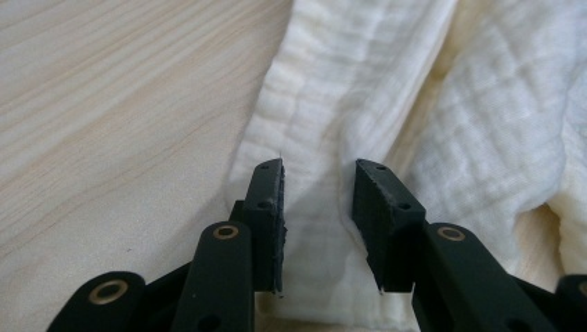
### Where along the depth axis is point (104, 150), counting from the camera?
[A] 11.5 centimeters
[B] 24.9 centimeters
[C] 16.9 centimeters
A

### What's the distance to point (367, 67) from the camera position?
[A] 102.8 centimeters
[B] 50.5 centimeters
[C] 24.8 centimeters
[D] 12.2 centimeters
D

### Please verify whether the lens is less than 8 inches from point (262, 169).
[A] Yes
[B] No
A

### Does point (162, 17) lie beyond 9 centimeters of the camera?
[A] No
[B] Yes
B

